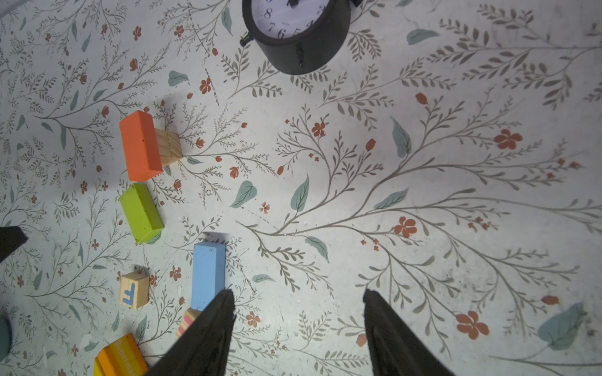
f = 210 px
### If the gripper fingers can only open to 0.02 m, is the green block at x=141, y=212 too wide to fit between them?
yes

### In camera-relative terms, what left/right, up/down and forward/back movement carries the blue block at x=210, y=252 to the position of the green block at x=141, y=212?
left: 0.093 m / up: 0.033 m / forward: 0.033 m

